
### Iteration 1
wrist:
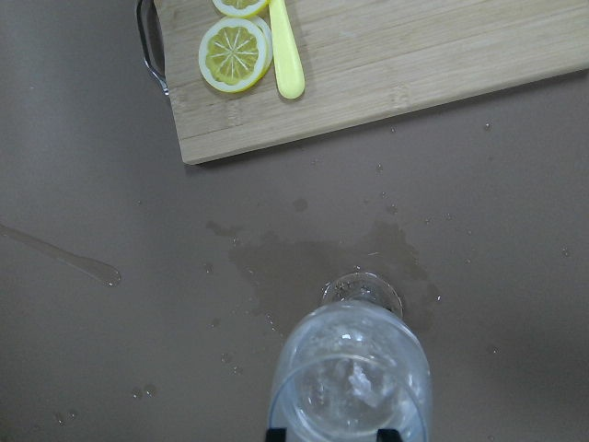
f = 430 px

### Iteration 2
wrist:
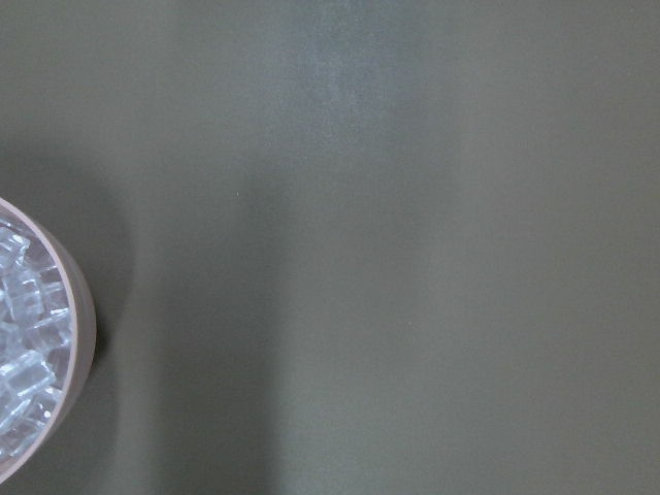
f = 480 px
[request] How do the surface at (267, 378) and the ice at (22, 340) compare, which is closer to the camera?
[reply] the ice at (22, 340)
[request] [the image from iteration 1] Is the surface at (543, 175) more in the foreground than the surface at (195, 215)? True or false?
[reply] true
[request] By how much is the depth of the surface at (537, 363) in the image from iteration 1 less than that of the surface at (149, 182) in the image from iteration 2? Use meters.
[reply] 0.056 m
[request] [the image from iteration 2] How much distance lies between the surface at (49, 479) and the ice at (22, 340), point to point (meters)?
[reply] 0.129 m
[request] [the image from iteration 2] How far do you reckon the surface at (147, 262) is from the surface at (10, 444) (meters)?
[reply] 0.150 m
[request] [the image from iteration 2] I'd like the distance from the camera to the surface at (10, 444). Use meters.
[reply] 0.305 m
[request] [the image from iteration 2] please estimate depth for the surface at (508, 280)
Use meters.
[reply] 0.387 m
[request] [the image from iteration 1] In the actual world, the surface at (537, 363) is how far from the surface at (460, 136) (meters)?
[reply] 0.188 m
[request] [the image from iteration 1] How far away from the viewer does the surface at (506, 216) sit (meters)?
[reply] 0.334 m
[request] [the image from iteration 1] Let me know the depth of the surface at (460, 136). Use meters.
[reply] 0.338 m
